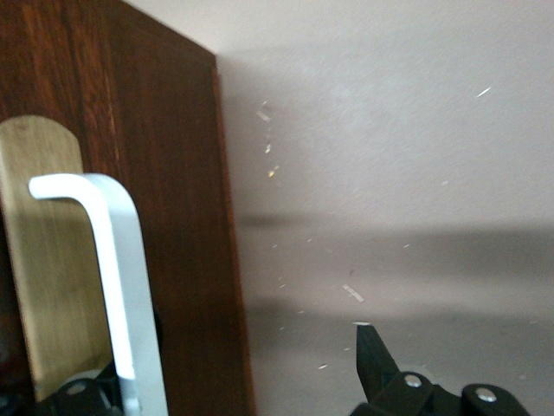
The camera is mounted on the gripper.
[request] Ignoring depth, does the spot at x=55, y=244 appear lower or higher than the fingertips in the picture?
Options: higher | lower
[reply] higher
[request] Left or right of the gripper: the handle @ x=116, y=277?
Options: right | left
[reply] left
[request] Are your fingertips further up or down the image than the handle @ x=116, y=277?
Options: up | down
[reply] down
